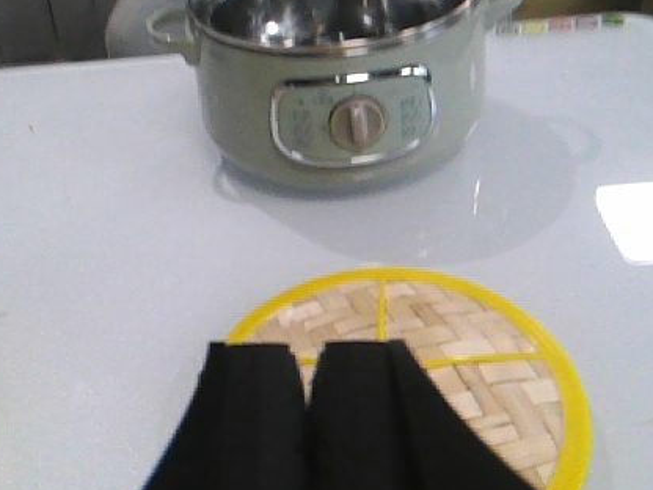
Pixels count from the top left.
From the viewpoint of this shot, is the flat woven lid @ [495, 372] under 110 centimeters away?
Yes

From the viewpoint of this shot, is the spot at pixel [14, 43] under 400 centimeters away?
Yes

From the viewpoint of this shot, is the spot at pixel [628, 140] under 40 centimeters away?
No

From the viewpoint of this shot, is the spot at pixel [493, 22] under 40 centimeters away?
No

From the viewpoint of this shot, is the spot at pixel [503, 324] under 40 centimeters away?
No

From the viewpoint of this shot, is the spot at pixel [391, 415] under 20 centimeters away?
Yes

